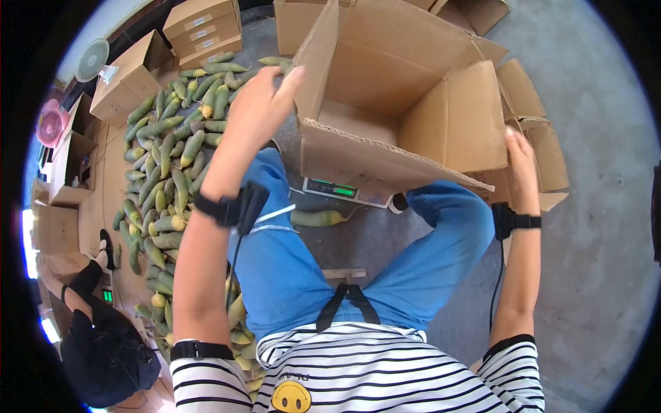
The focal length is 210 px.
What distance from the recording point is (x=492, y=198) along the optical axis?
704 millimetres

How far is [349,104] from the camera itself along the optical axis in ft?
2.13

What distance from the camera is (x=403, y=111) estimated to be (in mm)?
638

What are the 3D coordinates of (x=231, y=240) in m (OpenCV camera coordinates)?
(-0.168, 0.037, 0.277)

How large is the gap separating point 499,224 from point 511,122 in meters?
0.40

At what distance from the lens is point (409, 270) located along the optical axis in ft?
1.43

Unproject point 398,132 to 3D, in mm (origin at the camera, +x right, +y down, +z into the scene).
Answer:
(189, -294, 698)

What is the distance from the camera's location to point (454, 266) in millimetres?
401

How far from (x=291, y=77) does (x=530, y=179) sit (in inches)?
14.93

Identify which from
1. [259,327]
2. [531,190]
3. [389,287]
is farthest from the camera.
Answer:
[389,287]

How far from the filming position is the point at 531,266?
236mm

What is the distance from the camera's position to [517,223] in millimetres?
276

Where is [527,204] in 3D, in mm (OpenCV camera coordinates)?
(293, -17, 249)

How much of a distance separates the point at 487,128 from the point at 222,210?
465 millimetres

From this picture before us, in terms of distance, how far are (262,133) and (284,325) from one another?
0.34 meters

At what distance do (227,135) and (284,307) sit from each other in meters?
0.31

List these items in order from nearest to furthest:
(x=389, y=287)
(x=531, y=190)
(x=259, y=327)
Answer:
(x=531, y=190), (x=259, y=327), (x=389, y=287)

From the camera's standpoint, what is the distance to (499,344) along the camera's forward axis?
0.22 metres

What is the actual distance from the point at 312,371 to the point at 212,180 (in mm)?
248

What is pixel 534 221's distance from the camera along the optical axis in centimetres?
24.4

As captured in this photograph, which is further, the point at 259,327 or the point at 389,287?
the point at 389,287

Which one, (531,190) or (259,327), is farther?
(259,327)
